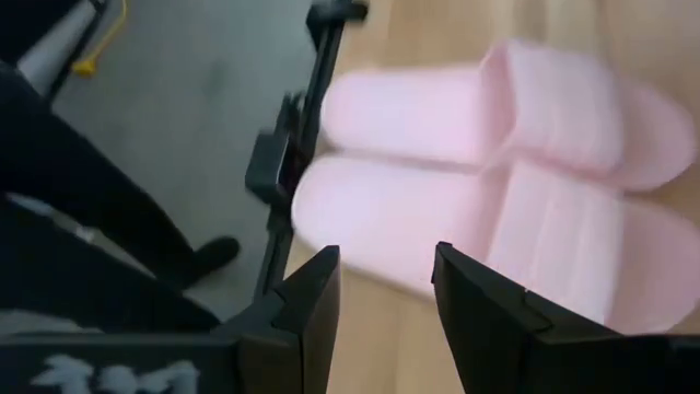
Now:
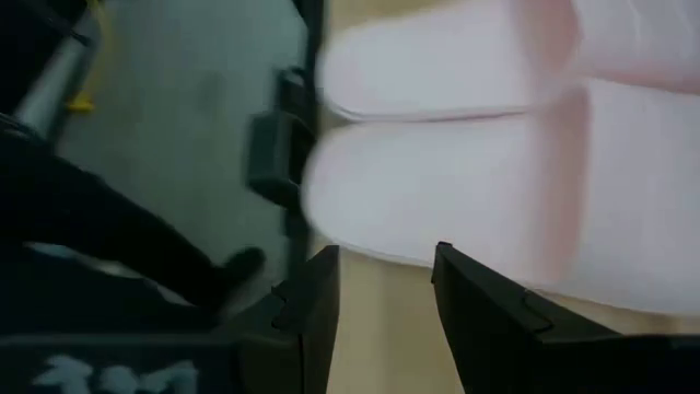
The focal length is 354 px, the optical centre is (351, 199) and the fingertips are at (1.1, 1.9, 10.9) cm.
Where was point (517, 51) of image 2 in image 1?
[475, 122]
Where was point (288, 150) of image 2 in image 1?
[281, 162]
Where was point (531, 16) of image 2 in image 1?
[489, 98]
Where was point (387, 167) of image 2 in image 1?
[363, 192]
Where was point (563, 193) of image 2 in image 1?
[484, 237]
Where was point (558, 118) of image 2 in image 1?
[492, 181]
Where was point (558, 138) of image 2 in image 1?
[489, 196]
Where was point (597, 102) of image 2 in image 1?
[516, 176]
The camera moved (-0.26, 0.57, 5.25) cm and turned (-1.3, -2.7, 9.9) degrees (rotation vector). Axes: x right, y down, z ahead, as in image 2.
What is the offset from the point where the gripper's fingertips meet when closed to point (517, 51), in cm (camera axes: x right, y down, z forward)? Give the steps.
In image 1: (475, 122)
Lens distortion: small
Without the rotation = (475, 122) rotated by (1.3, 2.7, -9.9) degrees = (479, 90)
Disparity in y = 90 - 51 = 39 px
Pixels from centre = 90 - 199 = -109 px
Depth = (focal length * move down - pixels from centre * move ahead) / disparity = (354 * 0.57 - (-109) * 5.25) / 39 = (201.78 - (-572.25)) / 39 = 774.03 / 39 = 19.8 cm
Right of the camera = (x - centre x) * depth / focal length = (517 - 351) * 19.8 / 354 = 9.3 cm
Down from the camera = (y - centre y) * depth / focal length = (51 - 199) * 19.8 / 354 = -8.3 cm
From the fingertips = (right, down, depth) - fingertips = (9.3, -8.3, 19.8) - (1.1, 1.9, 10.9) = (8.2, -10.2, 8.9) cm
Between the fingers? no
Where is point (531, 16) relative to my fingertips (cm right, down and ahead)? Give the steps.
In image 1: (489, 98)
Lens distortion: small
Without the rotation = (489, 98) rotated by (1.3, 2.7, -9.9) degrees = (489, 63)
Disparity in y = 63 - 16 = 47 px
Pixels from centre = 63 - 199 = -136 px
Depth = (focal length * move down - pixels from centre * move ahead) / disparity = (354 * 0.57 - (-136) * 5.25) / 47 = (201.78 - (-714)) / 47 = 915.78 / 47 = 19.5 cm
Right of the camera = (x - centre x) * depth / focal length = (531 - 351) * 19.5 / 354 = 9.9 cm
Down from the camera = (y - centre y) * depth / focal length = (16 - 199) * 19.5 / 354 = -10.1 cm
From the fingertips = (right, down, depth) - fingertips = (9.9, -10.1, 19.5) - (1.1, 1.9, 10.9) = (8.8, -12.0, 8.6) cm
Between the fingers? no
